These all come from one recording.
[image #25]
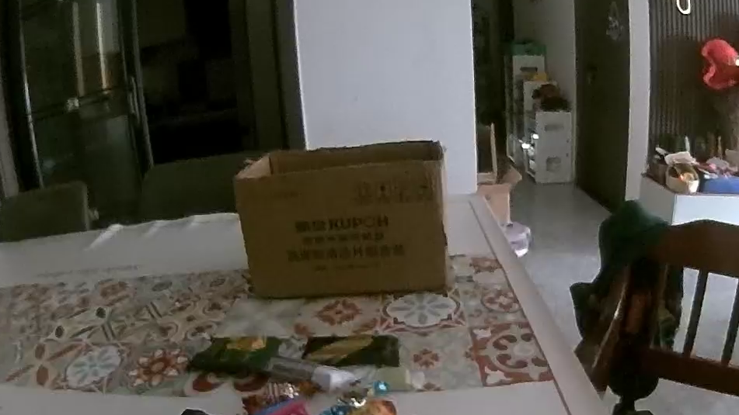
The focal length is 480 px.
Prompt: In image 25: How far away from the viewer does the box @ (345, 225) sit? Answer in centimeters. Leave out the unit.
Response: 51.0

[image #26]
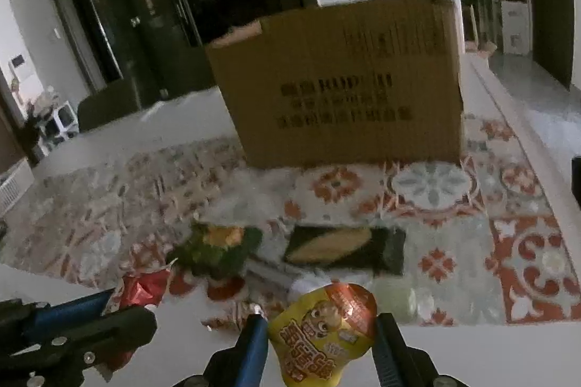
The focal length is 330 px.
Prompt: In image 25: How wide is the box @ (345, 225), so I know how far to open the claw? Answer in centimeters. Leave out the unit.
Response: 22.5

